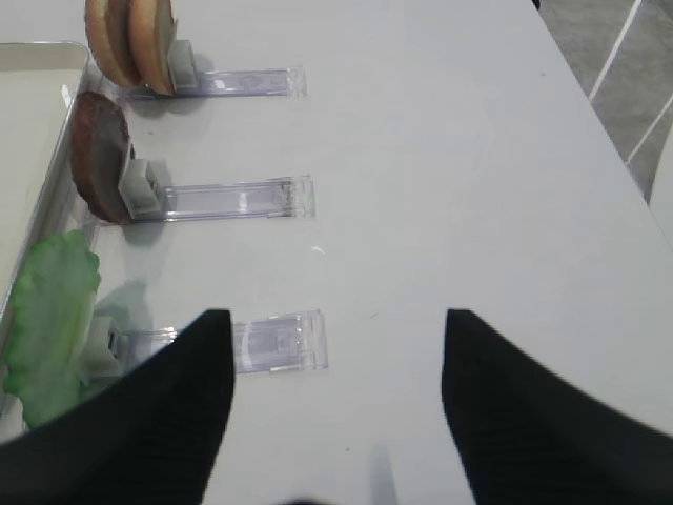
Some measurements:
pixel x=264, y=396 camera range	31.8 cm
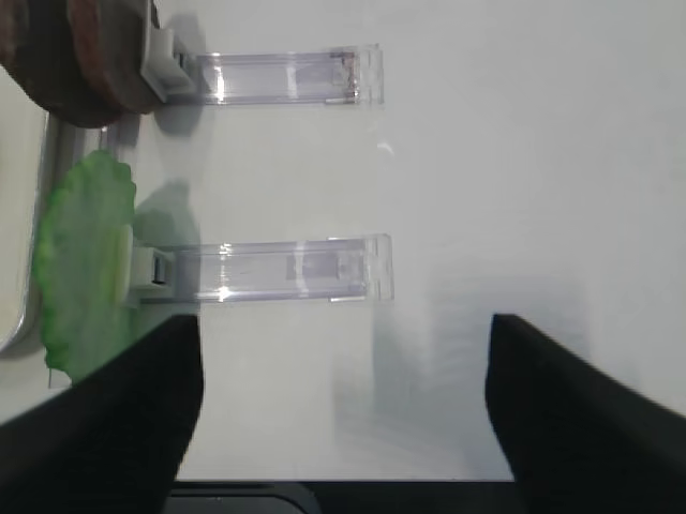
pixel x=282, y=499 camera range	27.9 cm
